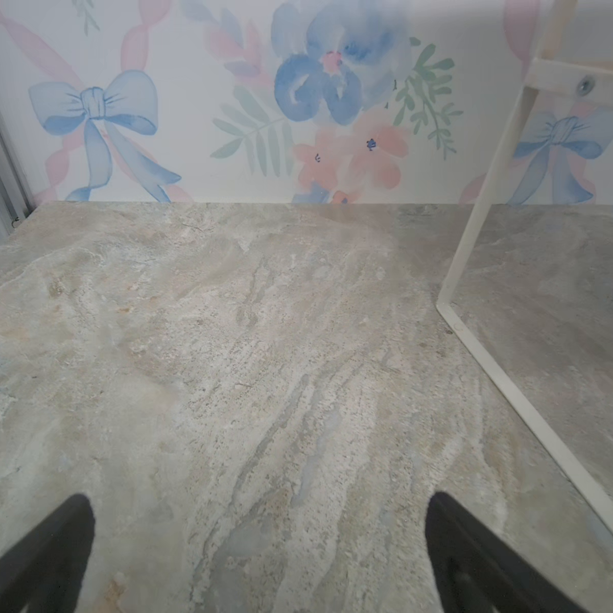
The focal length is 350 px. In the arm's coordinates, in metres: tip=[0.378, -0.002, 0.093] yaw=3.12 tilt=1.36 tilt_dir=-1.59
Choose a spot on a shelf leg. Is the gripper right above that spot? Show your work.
Shelf leg: pixel (472, 234)
Where the gripper would land: (259, 606)
Error right in the picture ≈ 0.158 m
Error up in the picture ≈ 0.187 m
Picture right, in the arm's axes = (cos(yaw), sin(yaw)) = (cos(3.12), sin(3.12)) = (-1.000, 0.022)
Picture up, in the arm's axes = (-sin(yaw), cos(yaw)) = (-0.022, -1.000)
Move = error right * picture right + error up * picture up = 0.158 * (-1.000, 0.022) + 0.187 * (-0.022, -1.000) = (-0.162, -0.184) m
New position = tip + move = (0.378, -0.002) + (-0.162, -0.184) = (0.216, -0.186) m
Length of the move = sqrt((-0.162)^2 + (-0.184)^2) = 0.245 m
Lined up (within 0.02 m)? 0.245 >= 0.02, so no
